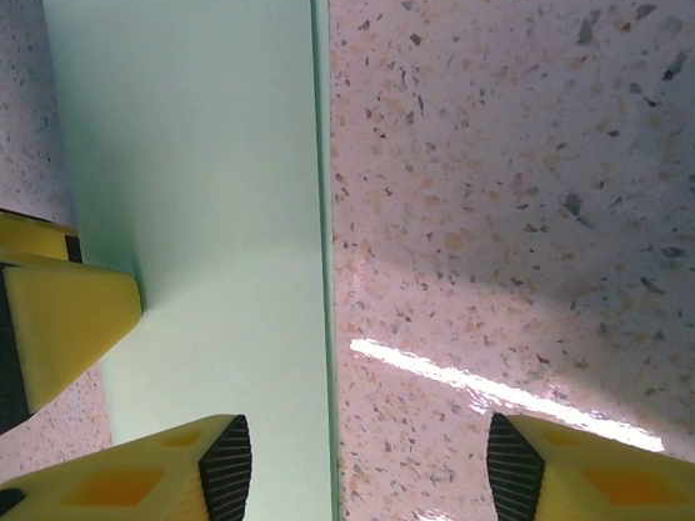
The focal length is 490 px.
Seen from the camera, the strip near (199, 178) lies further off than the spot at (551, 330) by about 52 mm.
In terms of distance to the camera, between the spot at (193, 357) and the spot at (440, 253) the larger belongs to the spot at (193, 357).
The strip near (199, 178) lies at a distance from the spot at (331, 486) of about 106 mm.
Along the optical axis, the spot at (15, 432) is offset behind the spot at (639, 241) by 230 mm.
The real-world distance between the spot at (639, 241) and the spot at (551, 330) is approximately 25 mm.
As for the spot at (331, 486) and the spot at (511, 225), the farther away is the spot at (331, 486).
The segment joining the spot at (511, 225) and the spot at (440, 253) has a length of 18 mm.
